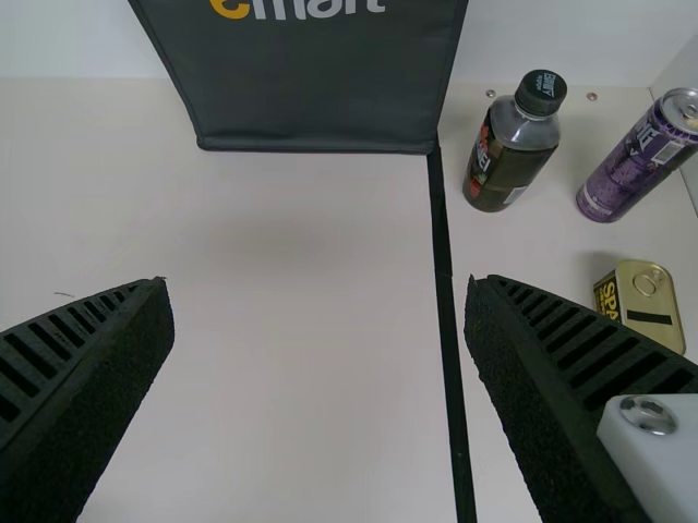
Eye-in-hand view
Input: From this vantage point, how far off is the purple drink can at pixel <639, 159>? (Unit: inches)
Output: Roughly 16.2 inches from the viewpoint.
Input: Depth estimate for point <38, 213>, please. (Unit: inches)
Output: I'd estimate 19.7 inches.
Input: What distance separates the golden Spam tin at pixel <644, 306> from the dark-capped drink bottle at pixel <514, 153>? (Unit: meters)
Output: Close to 0.196 meters.
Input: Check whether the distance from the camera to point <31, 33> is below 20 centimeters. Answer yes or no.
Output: no
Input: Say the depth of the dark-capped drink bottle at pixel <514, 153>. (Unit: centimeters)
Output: Maybe 40.7 centimeters.
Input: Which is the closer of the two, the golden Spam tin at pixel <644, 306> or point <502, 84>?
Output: Should be the golden Spam tin at pixel <644, 306>.
